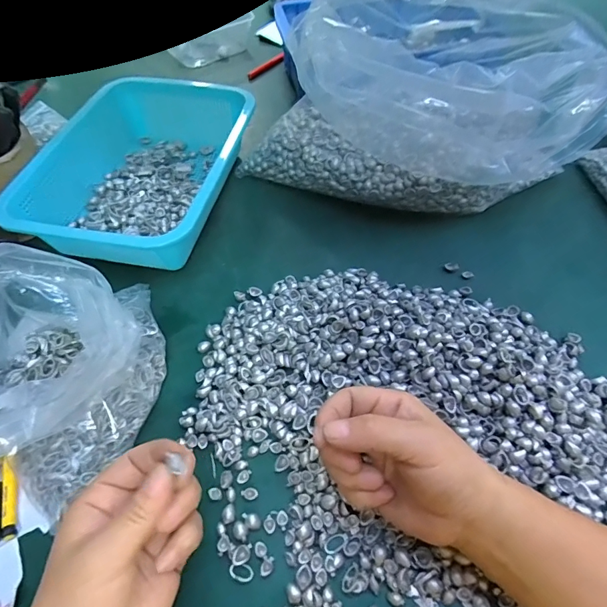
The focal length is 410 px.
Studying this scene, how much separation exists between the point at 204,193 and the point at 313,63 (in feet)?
0.521

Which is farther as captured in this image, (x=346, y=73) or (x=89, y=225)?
(x=89, y=225)

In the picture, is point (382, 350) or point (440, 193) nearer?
point (382, 350)

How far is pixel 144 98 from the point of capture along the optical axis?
1.664 feet

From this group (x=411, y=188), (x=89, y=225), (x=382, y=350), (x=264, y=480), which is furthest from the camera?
(x=89, y=225)

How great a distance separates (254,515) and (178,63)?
68.0 cm

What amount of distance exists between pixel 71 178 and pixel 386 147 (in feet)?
1.149

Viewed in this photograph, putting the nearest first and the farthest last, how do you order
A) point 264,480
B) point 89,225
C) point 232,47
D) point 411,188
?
point 264,480 < point 411,188 < point 89,225 < point 232,47

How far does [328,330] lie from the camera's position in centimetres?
35.3

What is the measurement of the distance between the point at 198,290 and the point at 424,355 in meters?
0.222

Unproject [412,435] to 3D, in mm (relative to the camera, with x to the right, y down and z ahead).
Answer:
(59, 72, 224)

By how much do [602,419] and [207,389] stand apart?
0.309 m

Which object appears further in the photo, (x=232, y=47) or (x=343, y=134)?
(x=232, y=47)

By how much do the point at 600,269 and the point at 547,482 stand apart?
0.234 metres

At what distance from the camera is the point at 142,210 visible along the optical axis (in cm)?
45.6

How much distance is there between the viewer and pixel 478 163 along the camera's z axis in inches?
15.34

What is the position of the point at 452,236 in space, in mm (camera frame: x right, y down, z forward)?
(163, -74, 442)

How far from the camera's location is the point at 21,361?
0.330m

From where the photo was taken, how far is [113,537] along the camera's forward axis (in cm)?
21.0

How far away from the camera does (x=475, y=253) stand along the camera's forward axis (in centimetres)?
42.0

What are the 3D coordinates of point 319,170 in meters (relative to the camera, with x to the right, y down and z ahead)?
(0.018, -0.147, 0.444)

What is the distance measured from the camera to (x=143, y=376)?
0.335 m

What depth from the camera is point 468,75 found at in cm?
31.4
